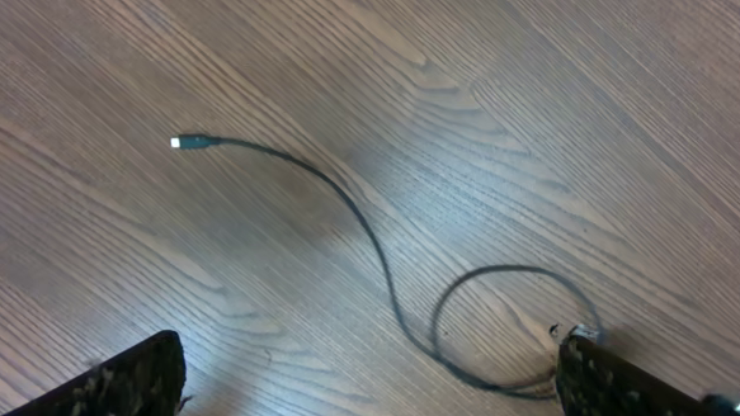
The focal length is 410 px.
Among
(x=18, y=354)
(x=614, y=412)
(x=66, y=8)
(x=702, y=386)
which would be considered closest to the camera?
(x=614, y=412)

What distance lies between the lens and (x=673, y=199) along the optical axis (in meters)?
0.404

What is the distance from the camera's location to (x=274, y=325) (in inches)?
15.46

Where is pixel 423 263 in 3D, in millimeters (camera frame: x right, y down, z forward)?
(51, 53, 395)

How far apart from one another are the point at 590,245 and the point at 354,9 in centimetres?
31.9

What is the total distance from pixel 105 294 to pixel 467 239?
1.120 feet

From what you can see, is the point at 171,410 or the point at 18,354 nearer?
the point at 171,410

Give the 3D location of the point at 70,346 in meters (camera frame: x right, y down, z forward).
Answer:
(-0.278, 0.129, 0.382)

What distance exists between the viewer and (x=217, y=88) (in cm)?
36.9

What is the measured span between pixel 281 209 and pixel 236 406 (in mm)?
197

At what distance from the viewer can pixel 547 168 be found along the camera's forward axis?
394 mm

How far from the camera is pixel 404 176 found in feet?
1.268

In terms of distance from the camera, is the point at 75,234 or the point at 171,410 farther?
the point at 75,234

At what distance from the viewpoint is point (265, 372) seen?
397 millimetres

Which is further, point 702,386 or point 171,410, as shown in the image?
point 702,386

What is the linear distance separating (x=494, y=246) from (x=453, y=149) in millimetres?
102

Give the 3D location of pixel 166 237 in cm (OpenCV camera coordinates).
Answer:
(-18.6, 2.7, 37.9)

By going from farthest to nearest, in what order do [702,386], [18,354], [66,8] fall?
[702,386] > [18,354] > [66,8]

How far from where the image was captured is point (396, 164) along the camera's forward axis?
385 mm

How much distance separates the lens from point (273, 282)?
1.275 feet

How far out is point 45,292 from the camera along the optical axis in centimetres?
37.6

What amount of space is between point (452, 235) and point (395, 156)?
0.093 m

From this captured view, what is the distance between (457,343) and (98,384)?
0.377 m
